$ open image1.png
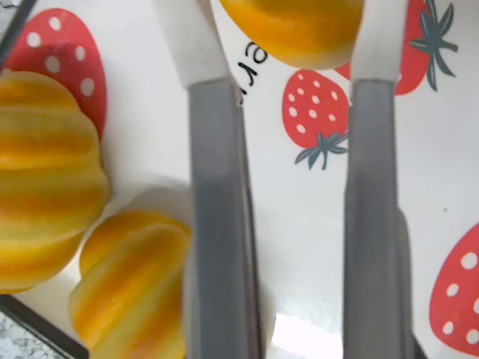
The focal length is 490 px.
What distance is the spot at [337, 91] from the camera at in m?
Approx. 0.220 m.

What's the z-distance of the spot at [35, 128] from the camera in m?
Approx. 0.218 m.

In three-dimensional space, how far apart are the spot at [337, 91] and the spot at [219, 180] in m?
Approx. 0.161 m.

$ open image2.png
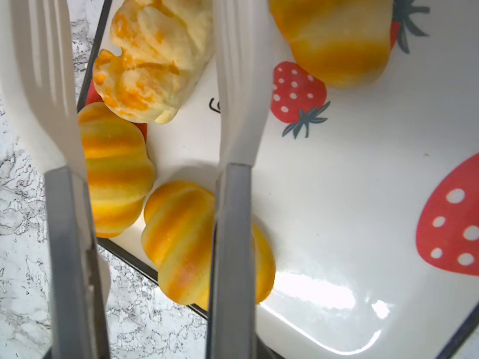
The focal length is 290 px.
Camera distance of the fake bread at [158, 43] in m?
Approx. 0.152 m.

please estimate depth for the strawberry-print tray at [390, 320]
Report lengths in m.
Approx. 0.205 m.

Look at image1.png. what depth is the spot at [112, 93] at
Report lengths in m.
Approx. 0.245 m.

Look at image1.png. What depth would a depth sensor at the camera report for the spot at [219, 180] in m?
Approx. 0.071 m.

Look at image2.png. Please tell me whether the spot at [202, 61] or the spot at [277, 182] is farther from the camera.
The spot at [277, 182].

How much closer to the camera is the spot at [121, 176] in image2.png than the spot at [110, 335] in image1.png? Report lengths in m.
0.036 m.

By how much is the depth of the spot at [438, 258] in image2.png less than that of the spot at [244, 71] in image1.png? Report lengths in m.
0.033 m.

